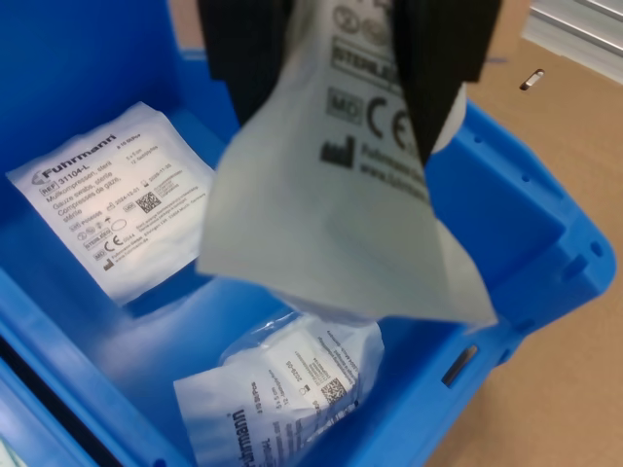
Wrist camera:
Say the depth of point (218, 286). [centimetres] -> It's roughly 28.3 centimetres from the lens.
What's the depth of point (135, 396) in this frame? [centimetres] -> Estimated at 25.4 centimetres.
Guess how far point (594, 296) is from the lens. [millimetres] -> It's roughly 195 millimetres from the lens.
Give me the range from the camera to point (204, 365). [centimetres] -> Maybe 26.3 centimetres.
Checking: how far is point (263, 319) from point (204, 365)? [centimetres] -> 3.3 centimetres
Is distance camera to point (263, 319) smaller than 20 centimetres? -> no
